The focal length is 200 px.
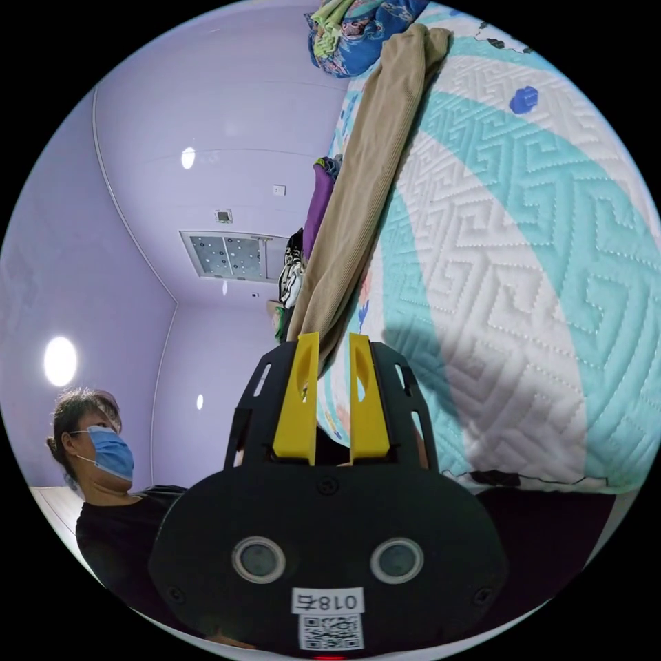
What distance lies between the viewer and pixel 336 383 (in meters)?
0.347

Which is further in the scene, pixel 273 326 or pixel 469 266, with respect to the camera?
pixel 273 326

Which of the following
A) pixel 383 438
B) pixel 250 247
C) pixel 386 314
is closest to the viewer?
pixel 383 438

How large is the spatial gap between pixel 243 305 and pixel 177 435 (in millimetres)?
2461

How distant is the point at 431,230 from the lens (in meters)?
0.129

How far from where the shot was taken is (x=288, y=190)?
1.358m

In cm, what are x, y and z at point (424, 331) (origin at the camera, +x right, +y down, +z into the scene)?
(7.0, -0.5, 13.4)

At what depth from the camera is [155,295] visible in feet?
7.609

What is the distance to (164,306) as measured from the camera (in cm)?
259.0

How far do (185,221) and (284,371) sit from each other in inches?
94.59

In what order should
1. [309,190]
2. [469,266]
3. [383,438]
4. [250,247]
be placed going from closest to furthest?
1. [383,438]
2. [469,266]
3. [309,190]
4. [250,247]

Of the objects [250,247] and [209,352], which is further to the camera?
[209,352]

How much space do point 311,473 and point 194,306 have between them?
13.097 feet

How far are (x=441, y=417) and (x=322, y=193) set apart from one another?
2.117ft

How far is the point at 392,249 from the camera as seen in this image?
0.192 metres

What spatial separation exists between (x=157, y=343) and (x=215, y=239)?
2.158 metres

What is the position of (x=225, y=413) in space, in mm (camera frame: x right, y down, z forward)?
(-1634, 1186, 2671)

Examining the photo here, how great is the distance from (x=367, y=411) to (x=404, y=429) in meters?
0.016

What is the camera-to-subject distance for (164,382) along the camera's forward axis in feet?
8.258

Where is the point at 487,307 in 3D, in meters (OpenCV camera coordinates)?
(0.085, -0.016, 0.084)

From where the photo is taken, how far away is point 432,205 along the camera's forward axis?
0.127 meters

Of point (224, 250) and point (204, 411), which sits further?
point (204, 411)

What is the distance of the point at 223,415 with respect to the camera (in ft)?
8.701
